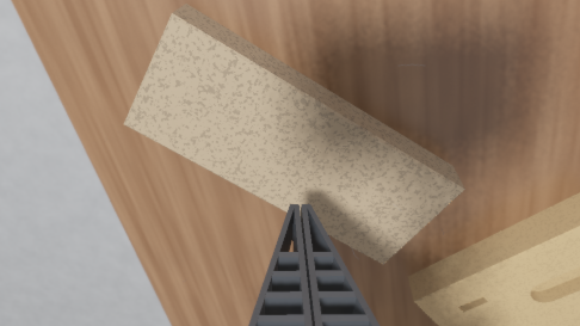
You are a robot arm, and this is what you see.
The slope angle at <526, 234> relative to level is 90°.
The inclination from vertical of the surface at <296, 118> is 90°.
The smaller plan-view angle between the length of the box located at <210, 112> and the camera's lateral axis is 32°.
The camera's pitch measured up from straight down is 31°.
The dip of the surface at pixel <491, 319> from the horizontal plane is 0°.
